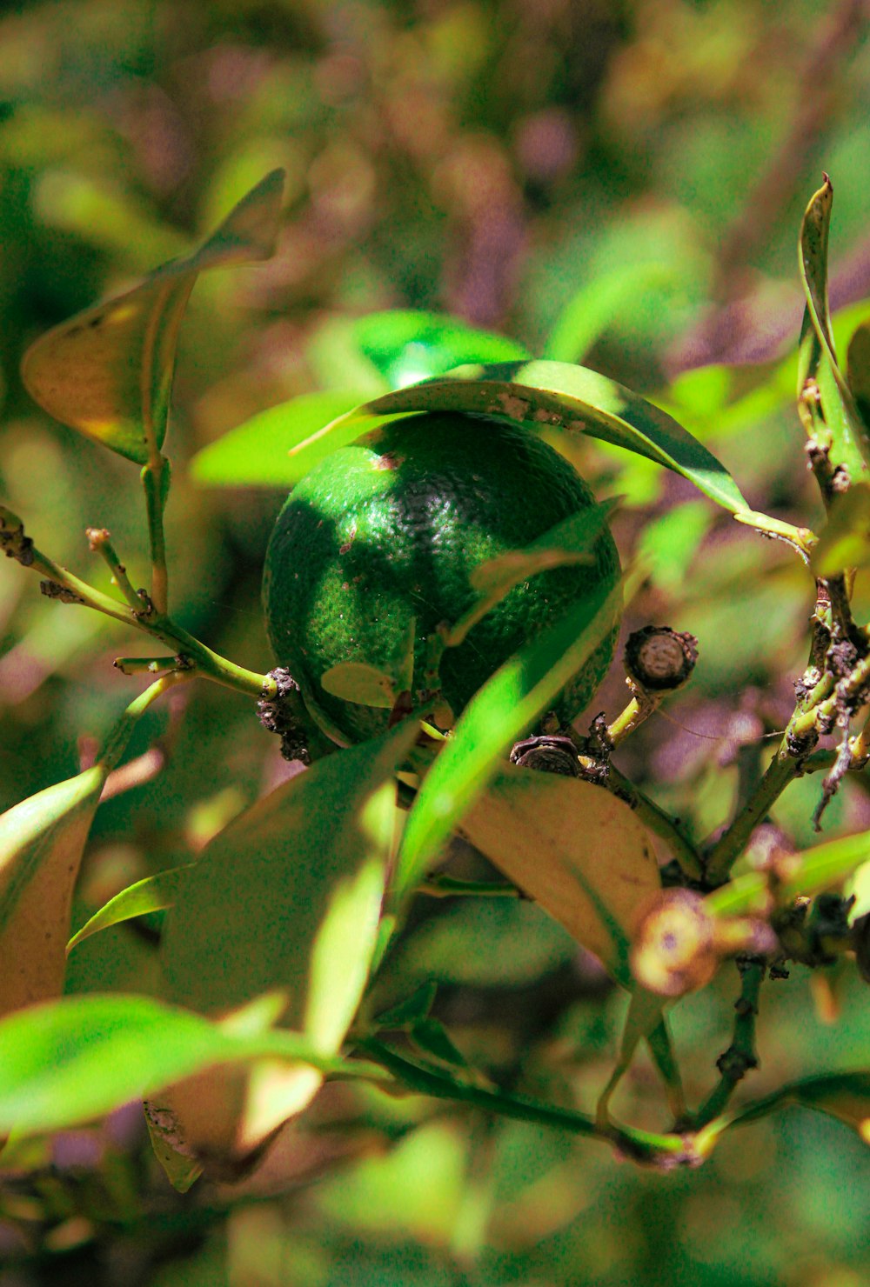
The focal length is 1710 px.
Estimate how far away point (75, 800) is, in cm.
21.6
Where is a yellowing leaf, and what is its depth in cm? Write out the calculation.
Location: (279, 941)
Edges: (206, 1173), (403, 724)
Apparent size = √((403 − 206)² + (1173 − 724)²) = 490 px
Real size ≈ 5.4 cm
Depth = focal length × real size ÷ apparent size = 1710 × 5.4 ÷ 490 = 18.8 cm
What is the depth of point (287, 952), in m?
0.184
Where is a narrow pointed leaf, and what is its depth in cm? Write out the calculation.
Location: (539, 410)
Edges: (300, 445), (725, 469)
Apparent size = √((725 − 300)² + (469 − 445)²) = 426 px
Real size ≈ 5.5 cm
Depth = focal length × real size ÷ apparent size = 1710 × 5.5 ÷ 426 = 22.1 cm
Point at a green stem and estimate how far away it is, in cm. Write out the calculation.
Location: (536, 1110)
Edges: (363, 1049), (698, 1160)
Apparent size = √((698 − 363)² + (1160 − 1049)²) = 353 px
Real size ≈ 4.4 cm
Depth = focal length × real size ÷ apparent size = 1710 × 4.4 ÷ 353 = 21.3 cm
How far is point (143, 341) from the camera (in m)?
0.209
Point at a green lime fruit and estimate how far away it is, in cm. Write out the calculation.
Location: (424, 560)
Edges: (269, 632), (588, 488)
Apparent size = √((588 − 269)² + (632 − 488)²) = 350 px
Real size ≈ 4.6 cm
Depth = focal length × real size ÷ apparent size = 1710 × 4.6 ÷ 350 = 22.5 cm
